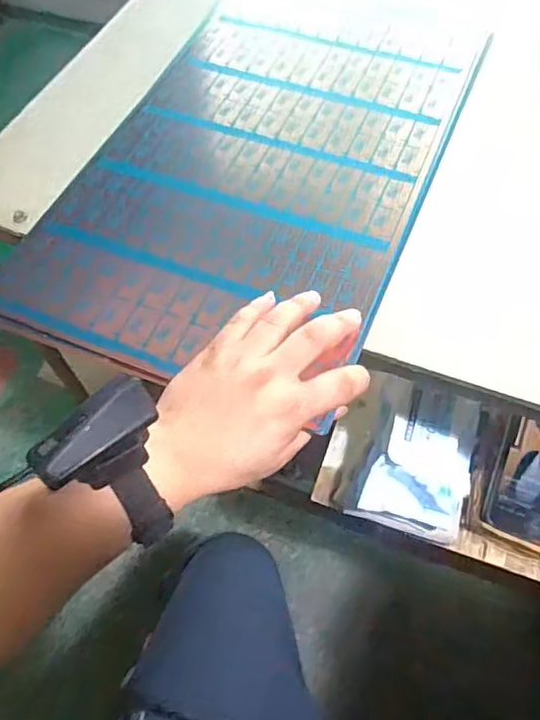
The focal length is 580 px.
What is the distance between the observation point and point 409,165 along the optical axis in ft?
1.703

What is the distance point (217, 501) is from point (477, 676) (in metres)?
0.544

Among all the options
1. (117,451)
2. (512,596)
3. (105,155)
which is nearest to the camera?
(117,451)

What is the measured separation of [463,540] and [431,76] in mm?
483

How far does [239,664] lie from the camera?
58.6 centimetres

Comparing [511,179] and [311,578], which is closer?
[511,179]

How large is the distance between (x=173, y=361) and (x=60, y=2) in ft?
6.922

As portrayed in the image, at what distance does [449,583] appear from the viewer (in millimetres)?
1035

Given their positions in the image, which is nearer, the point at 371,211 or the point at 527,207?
the point at 371,211

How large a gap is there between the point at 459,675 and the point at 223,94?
3.190 ft

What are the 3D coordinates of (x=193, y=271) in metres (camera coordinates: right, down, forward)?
(-0.063, -0.075, 0.478)

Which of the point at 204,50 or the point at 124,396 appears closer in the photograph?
the point at 124,396

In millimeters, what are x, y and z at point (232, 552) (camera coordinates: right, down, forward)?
(-44, 229, 721)

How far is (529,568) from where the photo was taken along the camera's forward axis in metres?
0.586

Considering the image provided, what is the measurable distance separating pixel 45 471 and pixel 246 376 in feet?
0.430

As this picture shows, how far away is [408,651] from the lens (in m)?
1.055

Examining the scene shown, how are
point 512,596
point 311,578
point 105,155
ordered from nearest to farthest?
point 105,155, point 512,596, point 311,578

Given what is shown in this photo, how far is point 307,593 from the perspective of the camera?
1131 millimetres

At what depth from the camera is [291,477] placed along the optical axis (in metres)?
0.879

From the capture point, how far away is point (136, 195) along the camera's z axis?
1.706 feet

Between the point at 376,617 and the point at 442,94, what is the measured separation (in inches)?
35.45

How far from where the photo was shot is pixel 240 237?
491 mm

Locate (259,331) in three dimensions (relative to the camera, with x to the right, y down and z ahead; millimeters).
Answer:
(-7, -21, 405)
